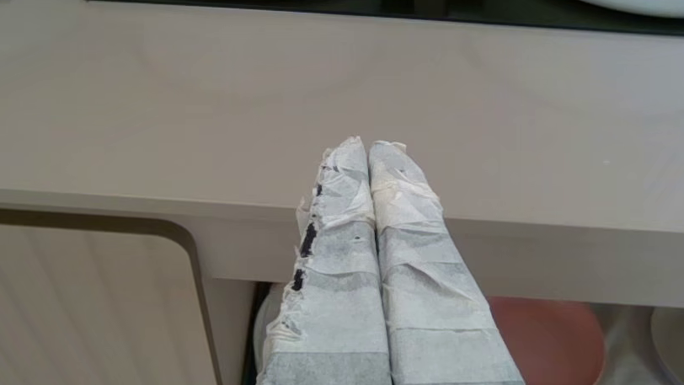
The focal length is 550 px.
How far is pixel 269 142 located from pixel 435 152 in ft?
0.410

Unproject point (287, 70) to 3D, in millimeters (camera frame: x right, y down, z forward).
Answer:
(-47, -107, 477)

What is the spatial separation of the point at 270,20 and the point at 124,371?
368mm

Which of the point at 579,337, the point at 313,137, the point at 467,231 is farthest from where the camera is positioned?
the point at 579,337

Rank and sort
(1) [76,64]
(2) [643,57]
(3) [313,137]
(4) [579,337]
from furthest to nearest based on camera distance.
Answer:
(4) [579,337] > (2) [643,57] > (1) [76,64] > (3) [313,137]

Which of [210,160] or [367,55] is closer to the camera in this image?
[210,160]

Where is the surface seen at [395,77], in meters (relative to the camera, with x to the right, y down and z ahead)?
(0.047, -0.101, 0.480)

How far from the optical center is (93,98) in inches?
16.95

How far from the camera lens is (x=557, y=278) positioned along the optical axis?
407 mm

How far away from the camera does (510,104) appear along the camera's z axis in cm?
46.4

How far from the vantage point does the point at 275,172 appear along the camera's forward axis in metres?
0.386

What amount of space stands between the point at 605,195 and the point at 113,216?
0.347m

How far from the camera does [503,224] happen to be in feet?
1.220

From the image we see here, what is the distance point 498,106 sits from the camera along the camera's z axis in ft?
1.511

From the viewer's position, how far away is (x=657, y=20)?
1.925 feet

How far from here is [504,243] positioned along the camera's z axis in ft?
1.250

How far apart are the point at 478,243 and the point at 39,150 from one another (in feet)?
1.050

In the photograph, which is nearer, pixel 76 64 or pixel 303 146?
pixel 303 146

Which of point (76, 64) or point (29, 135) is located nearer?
point (29, 135)

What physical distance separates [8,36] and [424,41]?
15.20 inches

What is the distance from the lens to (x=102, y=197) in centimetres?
35.9

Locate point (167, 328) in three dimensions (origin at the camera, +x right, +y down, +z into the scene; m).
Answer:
(-0.148, 0.115, 0.458)

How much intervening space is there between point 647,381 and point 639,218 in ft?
1.604
